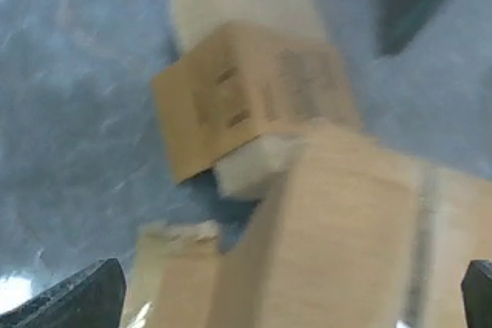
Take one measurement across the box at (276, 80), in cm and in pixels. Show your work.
Real size ≈ 13.4 cm
Endpoints: (159, 115), (341, 61)
Apparent size = √((341 − 159)² + (115 − 61)²) = 190 px
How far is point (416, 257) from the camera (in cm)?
23.9
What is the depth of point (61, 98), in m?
0.382
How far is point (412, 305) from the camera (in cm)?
23.3
